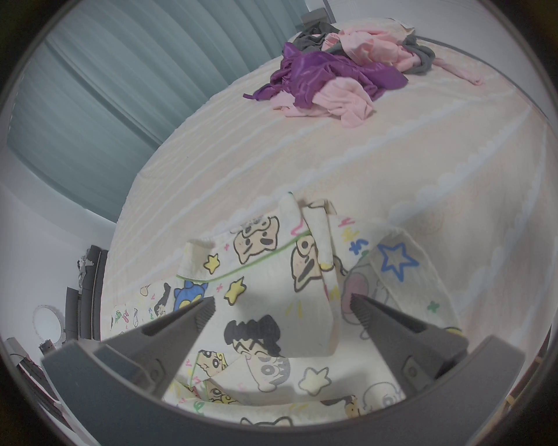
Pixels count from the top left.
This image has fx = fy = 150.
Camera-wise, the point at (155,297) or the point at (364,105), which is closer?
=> point at (364,105)
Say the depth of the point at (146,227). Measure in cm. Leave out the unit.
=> 31.4
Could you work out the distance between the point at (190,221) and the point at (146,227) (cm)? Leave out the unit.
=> 23.4
